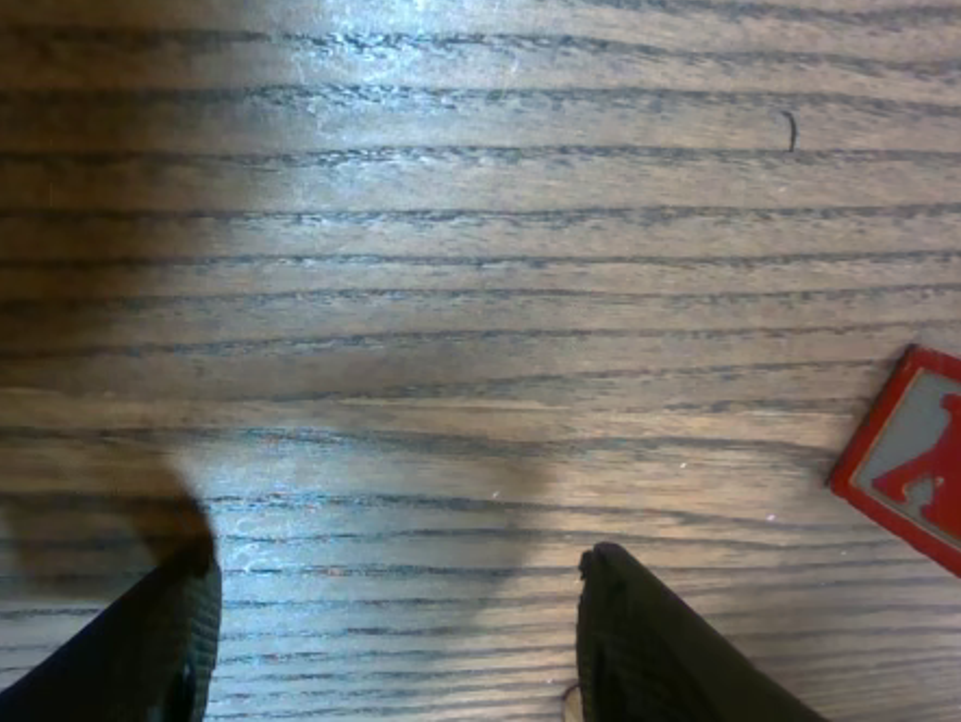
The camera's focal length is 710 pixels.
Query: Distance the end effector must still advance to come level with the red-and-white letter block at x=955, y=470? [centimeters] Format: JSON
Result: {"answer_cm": 1.7}
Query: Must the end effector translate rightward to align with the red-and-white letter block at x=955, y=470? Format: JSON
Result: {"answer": true}
